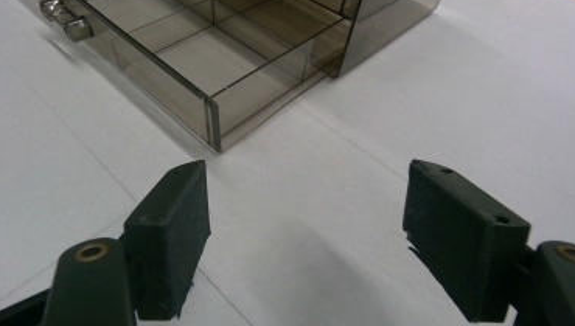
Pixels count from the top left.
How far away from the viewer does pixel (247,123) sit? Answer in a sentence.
From the lens, pixel (247,123) is about 0.162 m away.
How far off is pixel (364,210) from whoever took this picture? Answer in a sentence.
The range from the camera to pixel (364,210) is 0.143 m.
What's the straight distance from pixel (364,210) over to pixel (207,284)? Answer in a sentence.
The straight-line distance between pixel (364,210) and pixel (207,284) is 0.070 m.
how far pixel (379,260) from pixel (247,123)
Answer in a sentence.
The direct distance between pixel (379,260) and pixel (247,123) works out to 0.085 m.
